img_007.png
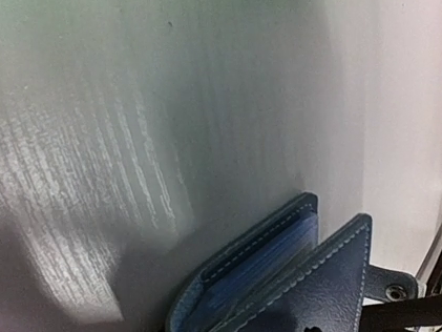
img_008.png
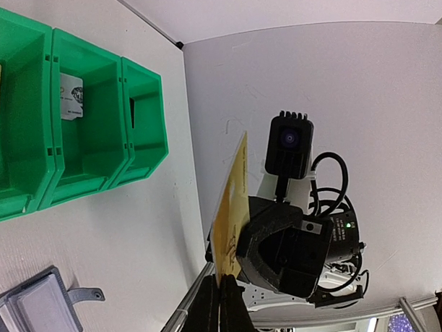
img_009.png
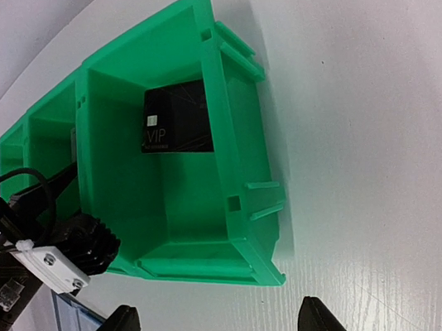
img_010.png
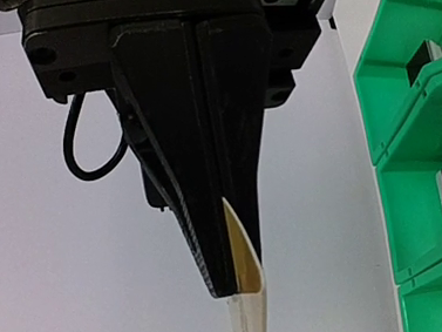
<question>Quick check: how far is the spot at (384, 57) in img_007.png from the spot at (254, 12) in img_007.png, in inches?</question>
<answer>4.0 inches</answer>
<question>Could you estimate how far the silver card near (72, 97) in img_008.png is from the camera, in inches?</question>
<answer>10.5 inches</answer>
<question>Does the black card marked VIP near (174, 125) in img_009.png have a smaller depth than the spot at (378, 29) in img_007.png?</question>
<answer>no</answer>
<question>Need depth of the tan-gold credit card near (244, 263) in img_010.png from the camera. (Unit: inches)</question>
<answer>4.1 inches</answer>
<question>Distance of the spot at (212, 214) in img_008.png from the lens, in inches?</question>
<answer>31.5 inches</answer>
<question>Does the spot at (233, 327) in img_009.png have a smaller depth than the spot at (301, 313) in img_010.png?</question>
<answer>yes</answer>
